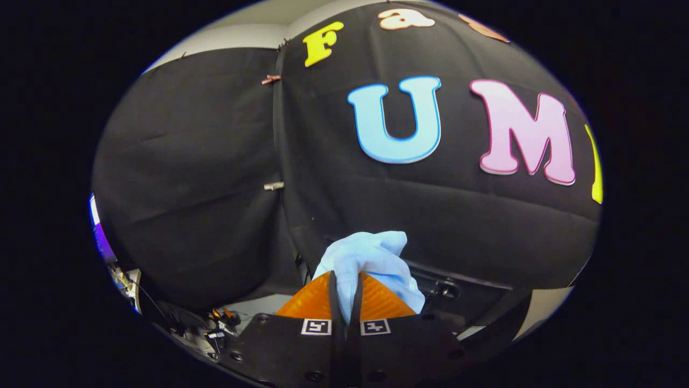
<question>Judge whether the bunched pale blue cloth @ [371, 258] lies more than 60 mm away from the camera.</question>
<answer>yep</answer>
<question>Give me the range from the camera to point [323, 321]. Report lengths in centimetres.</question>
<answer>6.2</answer>
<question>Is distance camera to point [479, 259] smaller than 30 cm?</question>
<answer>nope</answer>
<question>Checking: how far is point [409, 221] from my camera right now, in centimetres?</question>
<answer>57.4</answer>
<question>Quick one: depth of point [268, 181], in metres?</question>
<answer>0.872</answer>
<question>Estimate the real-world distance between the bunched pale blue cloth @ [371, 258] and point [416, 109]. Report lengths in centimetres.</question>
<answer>50.1</answer>
